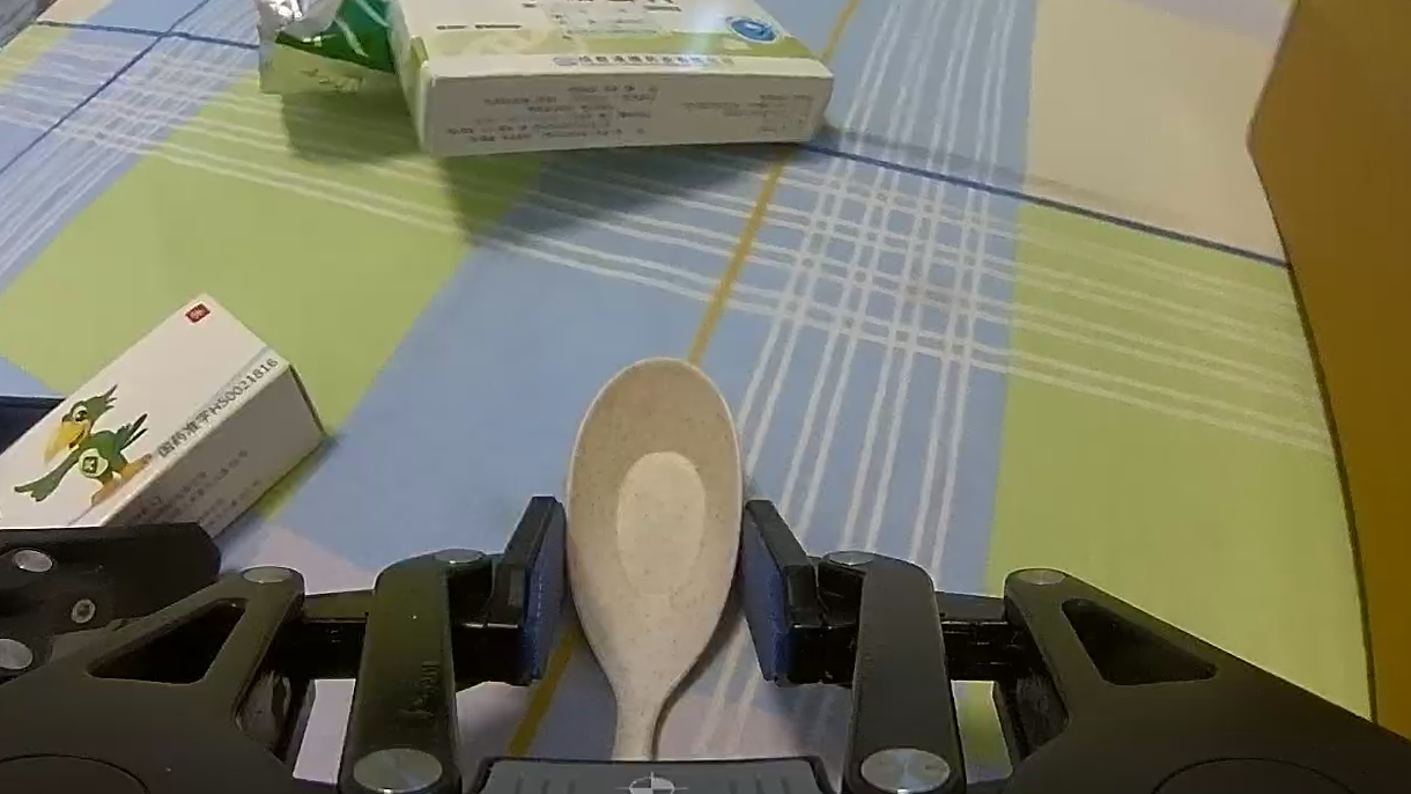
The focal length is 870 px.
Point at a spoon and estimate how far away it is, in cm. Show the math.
Location: (654, 521)
Edges: (648, 359), (663, 724)
Size in the image = √((663 - 648)² + (724 - 359)²) = 365 px
Real size ≈ 6.3 cm
Depth = focal length · real size / size in the image = 870 · 6.3 / 365 = 15.0 cm
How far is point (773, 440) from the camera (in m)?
0.19
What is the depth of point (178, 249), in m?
0.24
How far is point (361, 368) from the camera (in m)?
0.21
